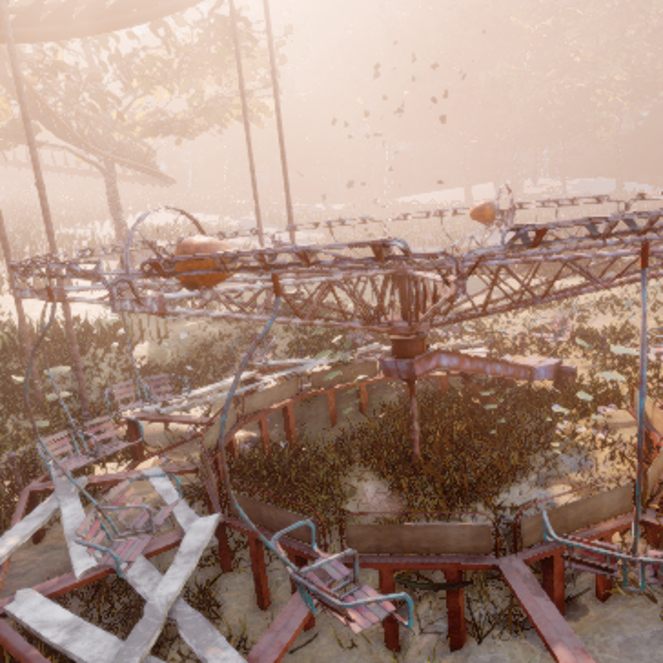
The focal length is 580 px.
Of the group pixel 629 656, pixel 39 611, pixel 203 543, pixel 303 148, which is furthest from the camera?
pixel 303 148

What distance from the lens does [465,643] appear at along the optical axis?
607 centimetres

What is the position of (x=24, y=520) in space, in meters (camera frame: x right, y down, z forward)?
(-4.02, 2.49, 7.63)

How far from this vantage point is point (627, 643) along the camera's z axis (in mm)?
5474

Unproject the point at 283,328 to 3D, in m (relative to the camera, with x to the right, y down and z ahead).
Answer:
(-1.48, -0.05, 18.09)

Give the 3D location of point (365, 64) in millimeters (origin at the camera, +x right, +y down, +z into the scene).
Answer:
(3751, -29010, 64598)

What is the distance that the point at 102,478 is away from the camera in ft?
28.9

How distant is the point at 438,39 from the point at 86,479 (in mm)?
63860

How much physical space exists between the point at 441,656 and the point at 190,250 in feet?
15.2

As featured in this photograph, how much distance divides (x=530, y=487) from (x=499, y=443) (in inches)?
66.9

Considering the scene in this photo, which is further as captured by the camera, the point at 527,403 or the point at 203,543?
the point at 527,403

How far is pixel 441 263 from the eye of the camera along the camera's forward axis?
853 cm

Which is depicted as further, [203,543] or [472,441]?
[472,441]

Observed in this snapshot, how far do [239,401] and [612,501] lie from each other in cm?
1043

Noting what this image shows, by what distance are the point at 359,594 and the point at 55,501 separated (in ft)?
17.7

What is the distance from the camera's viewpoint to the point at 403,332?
26.9 feet

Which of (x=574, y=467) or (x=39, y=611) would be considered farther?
(x=574, y=467)

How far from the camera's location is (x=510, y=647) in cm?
596

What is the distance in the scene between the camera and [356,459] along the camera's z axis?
10.1 metres

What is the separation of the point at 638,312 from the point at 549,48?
56.0 meters

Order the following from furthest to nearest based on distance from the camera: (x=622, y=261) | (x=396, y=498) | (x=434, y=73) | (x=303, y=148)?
(x=303, y=148) > (x=434, y=73) > (x=622, y=261) > (x=396, y=498)

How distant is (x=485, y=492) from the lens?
332 inches

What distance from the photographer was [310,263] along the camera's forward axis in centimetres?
386
